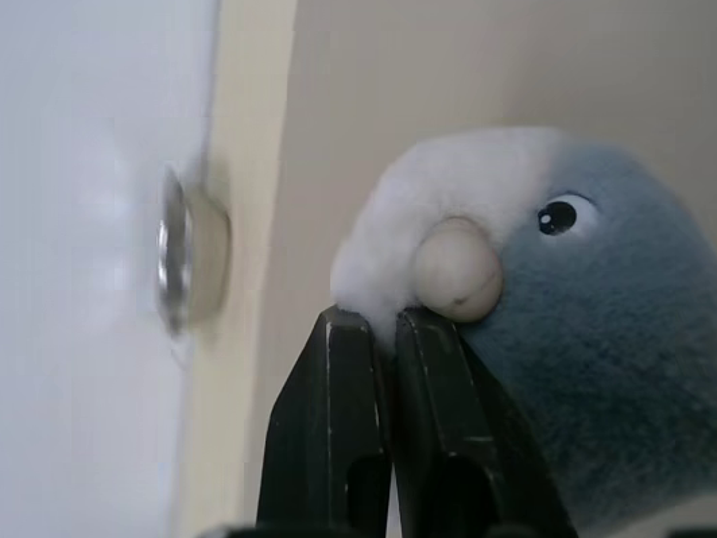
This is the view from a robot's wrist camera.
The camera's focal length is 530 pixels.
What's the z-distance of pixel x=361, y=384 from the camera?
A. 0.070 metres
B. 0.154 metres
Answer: A.
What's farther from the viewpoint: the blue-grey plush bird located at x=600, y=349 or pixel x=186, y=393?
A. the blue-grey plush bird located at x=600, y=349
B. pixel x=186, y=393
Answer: B.
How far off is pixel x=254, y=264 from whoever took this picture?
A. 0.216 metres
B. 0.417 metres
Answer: B.
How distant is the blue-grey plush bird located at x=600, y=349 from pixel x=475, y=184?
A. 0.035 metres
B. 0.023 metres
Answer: A.
